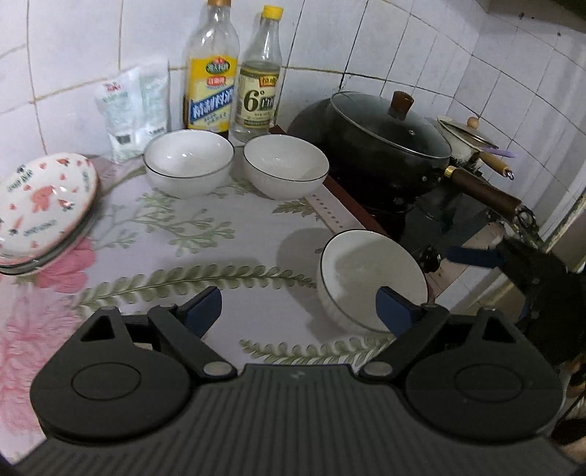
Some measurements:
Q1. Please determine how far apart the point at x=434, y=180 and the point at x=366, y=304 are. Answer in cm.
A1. approximately 25.5 cm

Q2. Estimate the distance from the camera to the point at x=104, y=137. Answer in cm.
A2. approximately 35.9 cm

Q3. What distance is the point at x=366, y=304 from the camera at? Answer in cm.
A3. approximately 28.5 cm

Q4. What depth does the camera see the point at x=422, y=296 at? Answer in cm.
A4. approximately 24.9 cm

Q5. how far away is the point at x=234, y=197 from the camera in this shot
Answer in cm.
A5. approximately 37.1 cm

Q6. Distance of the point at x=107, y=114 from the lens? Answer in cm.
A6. approximately 30.5 cm

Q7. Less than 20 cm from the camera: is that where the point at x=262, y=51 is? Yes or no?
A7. no

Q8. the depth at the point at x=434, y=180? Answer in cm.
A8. approximately 41.0 cm

